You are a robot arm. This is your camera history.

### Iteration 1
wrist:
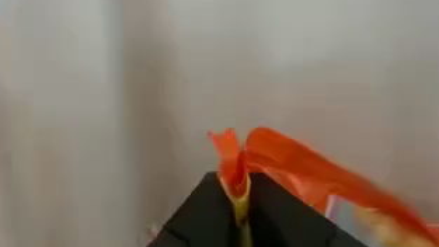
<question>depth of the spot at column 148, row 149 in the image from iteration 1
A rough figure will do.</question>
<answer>approximately 17 centimetres</answer>

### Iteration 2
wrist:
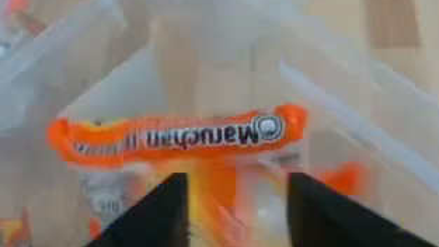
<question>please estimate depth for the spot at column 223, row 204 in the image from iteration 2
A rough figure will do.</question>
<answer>approximately 25 centimetres</answer>
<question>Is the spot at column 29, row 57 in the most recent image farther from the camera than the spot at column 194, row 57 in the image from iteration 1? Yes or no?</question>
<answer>yes</answer>
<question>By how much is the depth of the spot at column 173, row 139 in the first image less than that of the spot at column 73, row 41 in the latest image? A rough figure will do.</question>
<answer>5 centimetres</answer>
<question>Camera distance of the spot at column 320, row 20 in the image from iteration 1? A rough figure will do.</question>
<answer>approximately 16 centimetres</answer>
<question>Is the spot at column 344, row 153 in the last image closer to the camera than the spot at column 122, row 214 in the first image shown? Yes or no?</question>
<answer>no</answer>
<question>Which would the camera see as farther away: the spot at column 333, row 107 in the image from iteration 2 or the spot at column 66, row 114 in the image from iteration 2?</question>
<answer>the spot at column 333, row 107 in the image from iteration 2</answer>
